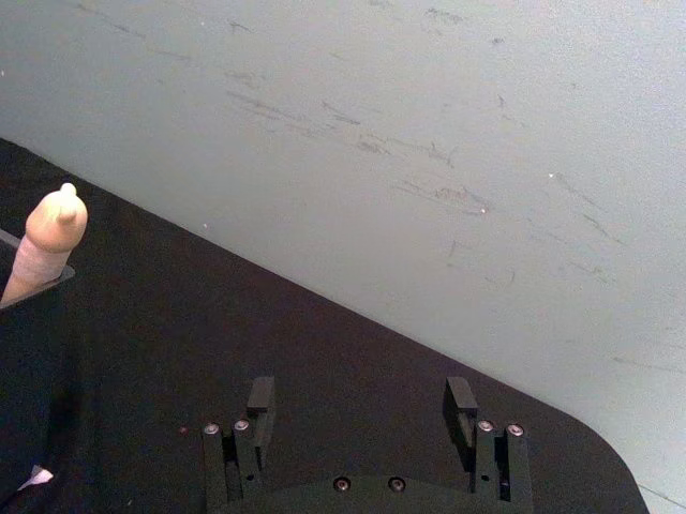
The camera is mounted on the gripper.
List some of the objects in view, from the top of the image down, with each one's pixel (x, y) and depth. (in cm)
- beige rubber toy: [57, 224], 14.3 cm
- black box: [32, 346], 16.4 cm

